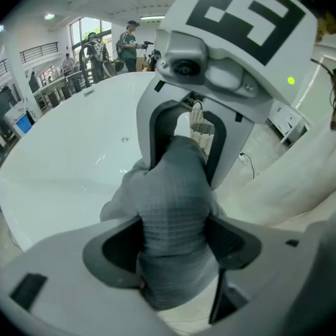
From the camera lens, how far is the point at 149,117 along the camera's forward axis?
0.107 meters

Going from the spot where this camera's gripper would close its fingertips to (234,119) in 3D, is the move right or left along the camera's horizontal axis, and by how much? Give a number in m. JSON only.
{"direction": "right", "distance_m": 0.053}

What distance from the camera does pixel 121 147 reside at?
760mm

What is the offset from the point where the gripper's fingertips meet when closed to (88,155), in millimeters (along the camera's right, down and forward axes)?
(-571, -142, 483)

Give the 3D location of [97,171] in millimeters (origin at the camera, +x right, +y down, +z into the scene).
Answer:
(-484, 24, 602)

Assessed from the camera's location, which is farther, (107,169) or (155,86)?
(107,169)

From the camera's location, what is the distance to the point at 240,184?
795 mm

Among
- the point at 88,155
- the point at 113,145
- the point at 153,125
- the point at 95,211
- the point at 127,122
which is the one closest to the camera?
the point at 153,125

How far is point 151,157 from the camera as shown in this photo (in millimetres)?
121

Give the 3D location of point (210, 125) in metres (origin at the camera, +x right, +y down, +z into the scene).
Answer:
(0.354, -0.361, 0.756)

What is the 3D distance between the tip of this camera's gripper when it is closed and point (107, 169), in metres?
0.676

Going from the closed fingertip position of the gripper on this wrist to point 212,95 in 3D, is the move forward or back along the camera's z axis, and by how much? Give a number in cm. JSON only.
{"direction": "back", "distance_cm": 2.8}

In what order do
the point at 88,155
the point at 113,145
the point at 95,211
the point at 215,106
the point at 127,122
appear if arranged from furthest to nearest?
the point at 127,122, the point at 113,145, the point at 88,155, the point at 95,211, the point at 215,106

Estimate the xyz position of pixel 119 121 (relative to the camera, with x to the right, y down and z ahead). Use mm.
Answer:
(-468, -444, 849)

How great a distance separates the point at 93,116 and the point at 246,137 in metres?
0.873

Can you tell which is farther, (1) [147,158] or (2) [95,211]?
(2) [95,211]

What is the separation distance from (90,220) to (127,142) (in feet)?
2.059

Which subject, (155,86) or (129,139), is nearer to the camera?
(155,86)

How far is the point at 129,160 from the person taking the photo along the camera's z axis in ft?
2.258

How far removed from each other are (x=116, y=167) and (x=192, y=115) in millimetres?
646

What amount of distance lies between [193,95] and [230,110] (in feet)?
0.144

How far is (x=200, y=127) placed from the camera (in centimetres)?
77.6

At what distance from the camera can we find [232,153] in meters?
0.094

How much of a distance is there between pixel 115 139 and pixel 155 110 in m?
0.827

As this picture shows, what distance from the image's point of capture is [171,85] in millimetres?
90

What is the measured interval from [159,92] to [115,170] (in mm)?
644

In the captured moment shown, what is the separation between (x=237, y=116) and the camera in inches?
3.28
